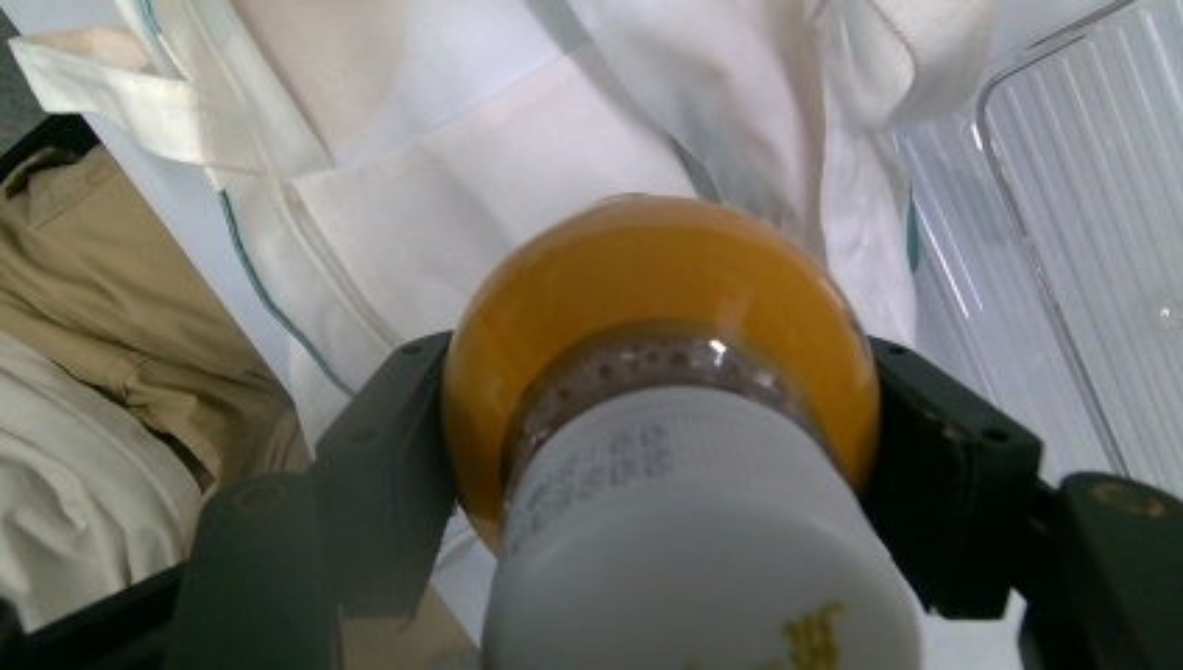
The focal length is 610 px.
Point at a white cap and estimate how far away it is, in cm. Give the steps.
Position in the image: (696, 556)
Edge pixels: (506, 529), (869, 529)
Size in pixels = 869 - 506 = 363 px
Real size ≈ 3.3 cm
Distance from the camera = focal length · real size / size in pixels = 610 · 3.3 / 363 = 5.5 cm
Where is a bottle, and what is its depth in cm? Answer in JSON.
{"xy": [662, 386], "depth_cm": 6.7}
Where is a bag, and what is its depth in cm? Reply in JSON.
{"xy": [408, 129], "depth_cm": 25.6}
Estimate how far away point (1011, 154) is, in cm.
24.1
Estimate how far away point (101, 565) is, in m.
0.334
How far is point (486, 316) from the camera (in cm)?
8.0
